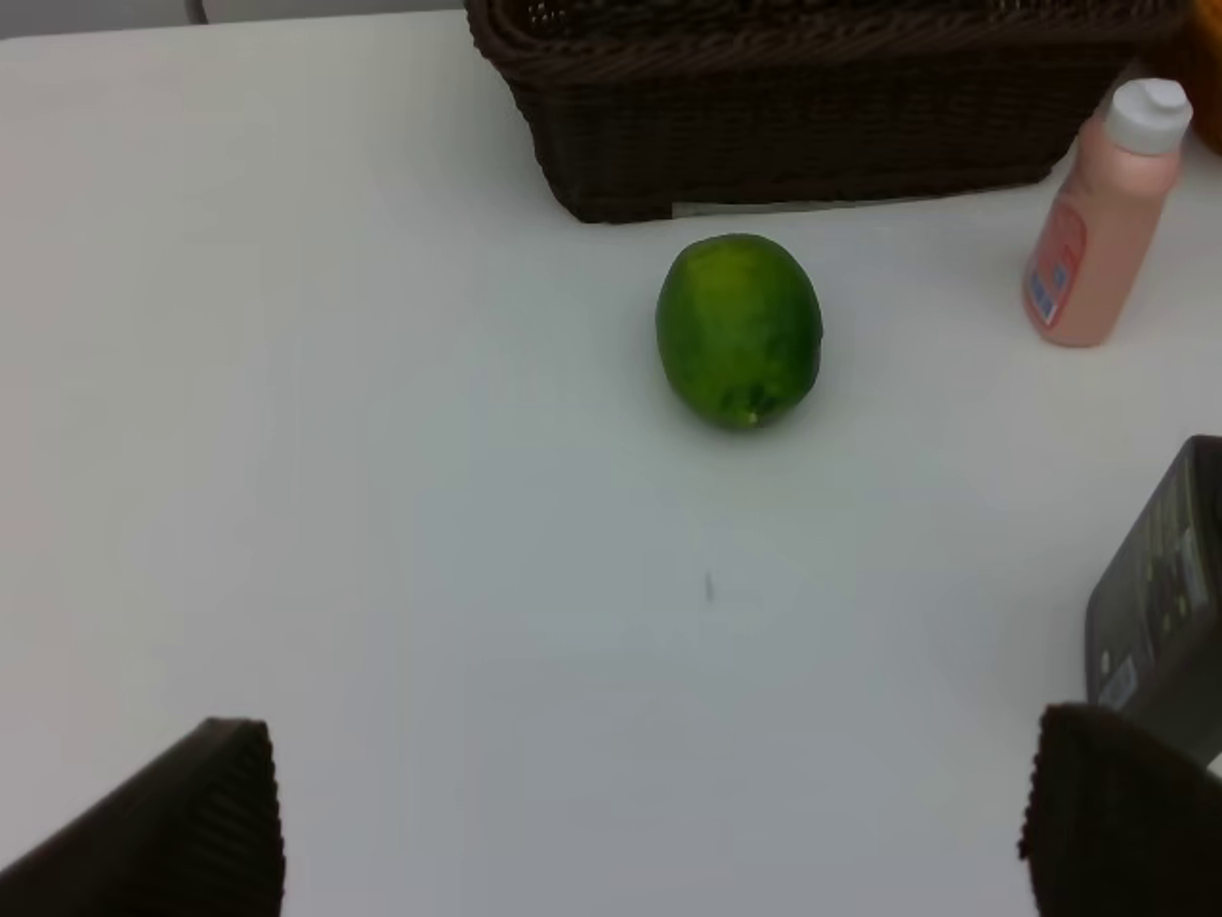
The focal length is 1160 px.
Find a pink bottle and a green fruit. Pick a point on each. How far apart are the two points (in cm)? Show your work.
Pink bottle: at (1100, 220), depth ≈ 42.7 cm
Green fruit: at (737, 329), depth ≈ 41.8 cm
Difference in the image plane ≈ 13.8 cm
Depth difference = 42.7 − 41.8 = 0.9 cm
Total distance = √(difference in the image plane² + depth difference²) = √(13.8² + 0.9²) = 13.8 cm
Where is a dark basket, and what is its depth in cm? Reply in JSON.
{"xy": [821, 98], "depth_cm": 46.4}
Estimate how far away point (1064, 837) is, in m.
0.103
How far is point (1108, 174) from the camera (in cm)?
41.3
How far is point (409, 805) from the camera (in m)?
0.361
